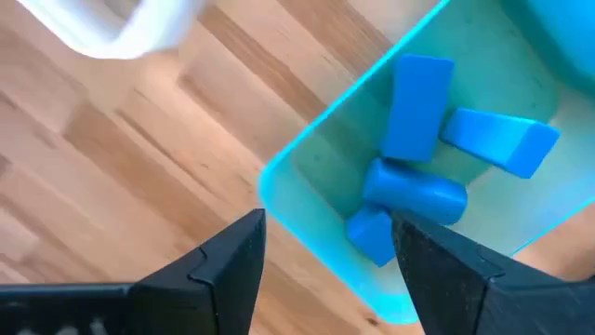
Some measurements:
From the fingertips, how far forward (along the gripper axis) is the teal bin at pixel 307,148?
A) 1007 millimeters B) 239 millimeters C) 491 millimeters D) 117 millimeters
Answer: D
